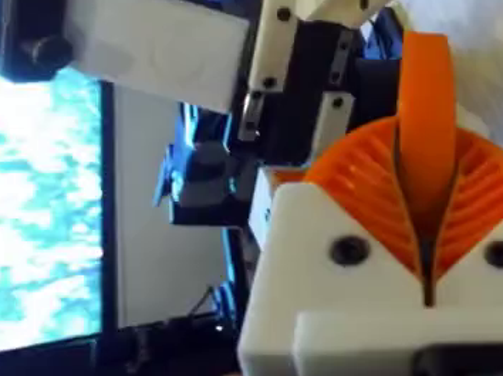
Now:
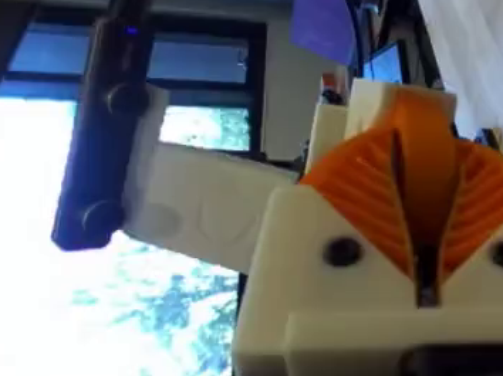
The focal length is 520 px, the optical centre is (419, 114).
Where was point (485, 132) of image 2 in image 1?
[387, 10]
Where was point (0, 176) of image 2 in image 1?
out of view
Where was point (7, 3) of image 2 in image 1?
out of view
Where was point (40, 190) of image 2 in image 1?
out of view
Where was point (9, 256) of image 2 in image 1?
out of view
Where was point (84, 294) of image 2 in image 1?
out of view
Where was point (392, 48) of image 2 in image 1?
out of view
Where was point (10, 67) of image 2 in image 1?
out of view
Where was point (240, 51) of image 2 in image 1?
out of view
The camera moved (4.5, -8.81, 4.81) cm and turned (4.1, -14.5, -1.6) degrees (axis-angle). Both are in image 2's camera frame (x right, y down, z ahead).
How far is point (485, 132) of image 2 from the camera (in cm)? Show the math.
In image 1: (387, 10)
Lens distortion: small
With the camera's turn undone = (387, 10) rotated by (-4.1, 14.5, 1.6) degrees = (522, 48)
Disparity in y = 48 − 132 = -84 px
Pixels from centre = 48 − 114 = -66 px
Depth = (focal length × move down − pixels from centre × move ahead) / disparity = (520 × (-8.81) − (-66) × 4.81) / (-84) = (-4581.2 − (-317.46)) / (-84) = -4263.74 / (-84) = 50.8 cm
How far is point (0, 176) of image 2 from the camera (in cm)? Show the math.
In image 1: out of view, so can't triangulate
Estimated depth ≈ 233.8 cm
